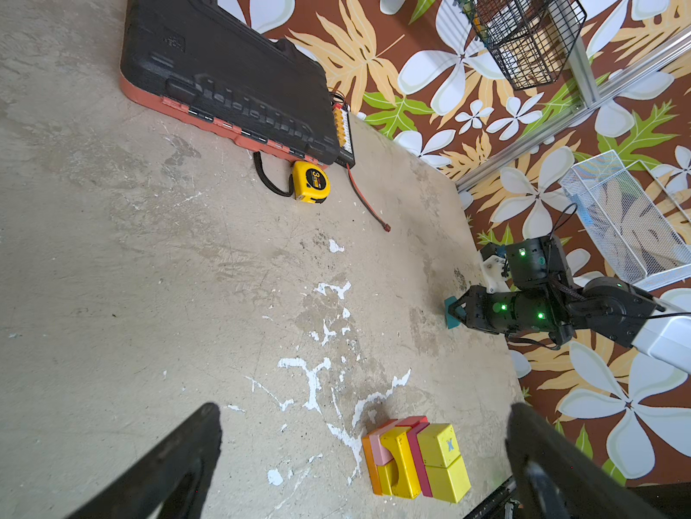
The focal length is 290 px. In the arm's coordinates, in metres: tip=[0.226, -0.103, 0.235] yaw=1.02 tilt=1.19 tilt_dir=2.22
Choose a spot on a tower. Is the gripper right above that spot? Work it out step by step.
Tower: pixel (414, 463)
Where the gripper would land: (171, 450)
Error right in the image: about 0.227 m
Error up in the image: about -0.011 m
Image right, in the arm's axes = (cos(yaw), sin(yaw)) = (cos(1.02), sin(1.02)) = (0.523, 0.852)
Image up, in the arm's axes = (-sin(yaw), cos(yaw)) = (-0.852, 0.523)
Move = error right * image right + error up * image up = 0.227 * (0.523, 0.852) + (-0.011) * (-0.852, 0.523) = (0.128, 0.188) m
Goal = tip + move = (0.226, -0.103) + (0.128, 0.188) = (0.354, 0.085) m
Length of the move = sqrt(0.128^2 + 0.188^2) = 0.227 m
Lined up (within 0.02 m)? 0.227 >= 0.02, so no
